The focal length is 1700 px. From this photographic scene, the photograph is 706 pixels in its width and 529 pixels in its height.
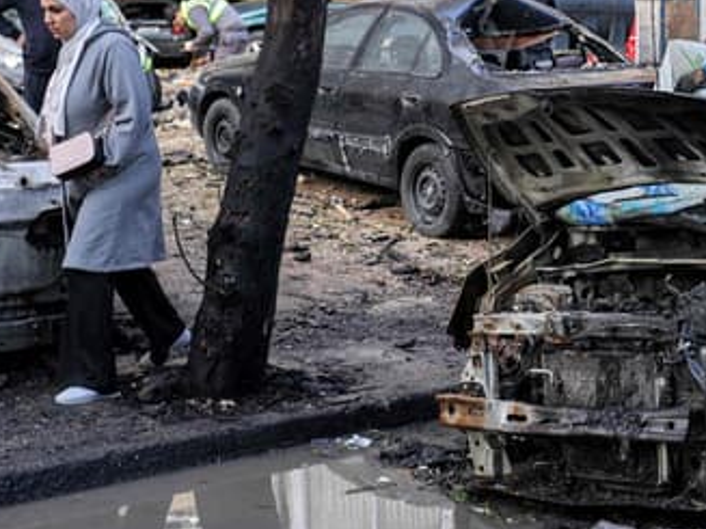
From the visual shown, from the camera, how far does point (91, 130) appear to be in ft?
24.9

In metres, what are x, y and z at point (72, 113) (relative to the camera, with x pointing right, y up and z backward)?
(-1.25, 0.67, -7.60)

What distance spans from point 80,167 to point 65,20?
702 mm

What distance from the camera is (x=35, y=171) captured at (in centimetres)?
805

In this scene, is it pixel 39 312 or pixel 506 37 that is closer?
pixel 39 312

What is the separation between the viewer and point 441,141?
11.5 meters

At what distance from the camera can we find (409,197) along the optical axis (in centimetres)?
1191

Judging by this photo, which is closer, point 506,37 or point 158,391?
point 158,391

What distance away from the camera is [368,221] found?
40.8ft

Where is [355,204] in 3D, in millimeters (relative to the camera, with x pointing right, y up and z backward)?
(17, 460, -12915)

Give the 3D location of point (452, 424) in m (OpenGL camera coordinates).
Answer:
(0.37, -0.59, -6.28)

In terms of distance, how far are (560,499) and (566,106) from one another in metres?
1.42

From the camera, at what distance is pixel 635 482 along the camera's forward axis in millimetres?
5880

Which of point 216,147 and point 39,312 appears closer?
point 39,312

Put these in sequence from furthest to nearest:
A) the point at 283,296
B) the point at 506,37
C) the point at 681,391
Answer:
the point at 506,37 → the point at 283,296 → the point at 681,391

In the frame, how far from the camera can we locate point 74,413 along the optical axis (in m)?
7.53

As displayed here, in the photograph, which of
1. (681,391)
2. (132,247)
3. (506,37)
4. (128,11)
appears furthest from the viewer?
(128,11)

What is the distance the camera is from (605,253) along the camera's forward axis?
6583 millimetres

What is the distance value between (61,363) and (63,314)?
0.97 feet

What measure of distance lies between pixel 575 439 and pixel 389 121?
6.22 meters

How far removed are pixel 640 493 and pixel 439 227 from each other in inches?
231

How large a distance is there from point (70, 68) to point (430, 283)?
3.60m

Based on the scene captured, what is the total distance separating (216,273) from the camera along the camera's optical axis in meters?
7.65
